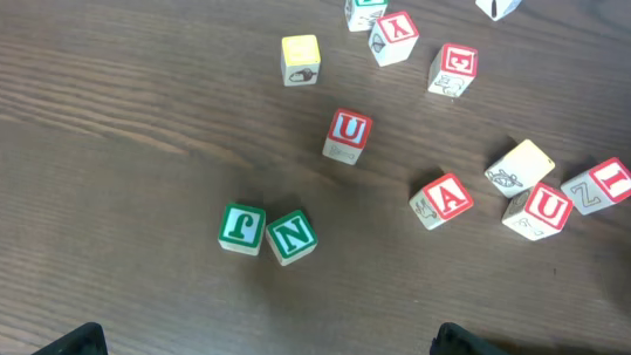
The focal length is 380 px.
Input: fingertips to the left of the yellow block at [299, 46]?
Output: yep
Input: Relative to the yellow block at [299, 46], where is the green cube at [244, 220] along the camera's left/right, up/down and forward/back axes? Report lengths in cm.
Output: 4.5 centimeters left, 14.9 centimeters down, 4.5 centimeters back
